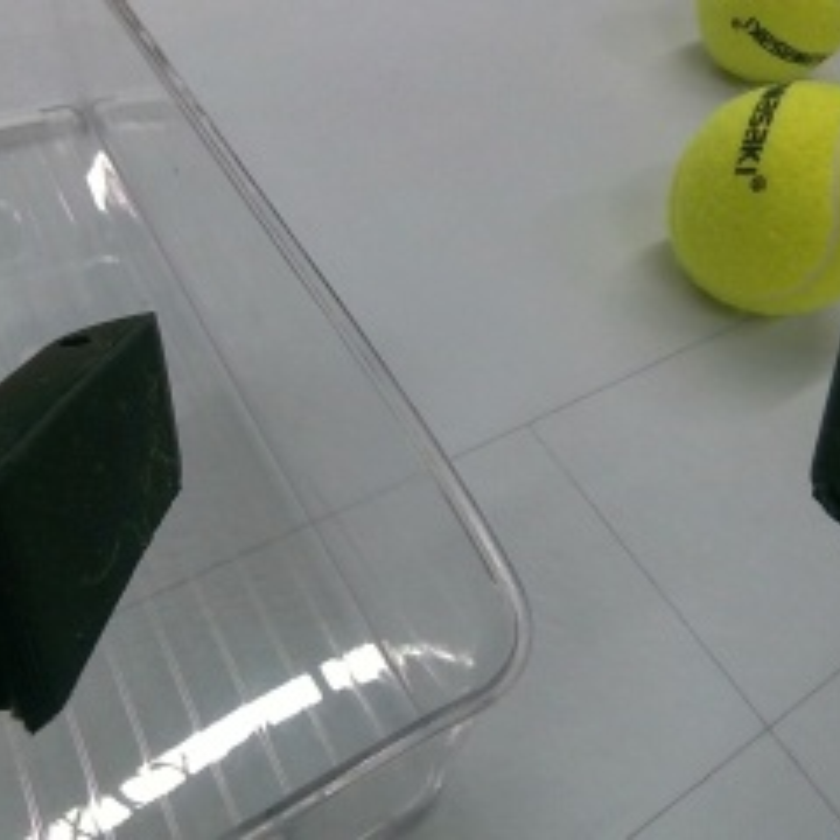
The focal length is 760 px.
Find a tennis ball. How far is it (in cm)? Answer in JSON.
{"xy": [789, 194], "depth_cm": 19.6}
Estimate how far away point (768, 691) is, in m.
0.165
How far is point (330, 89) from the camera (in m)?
0.284
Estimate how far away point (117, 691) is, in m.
0.150
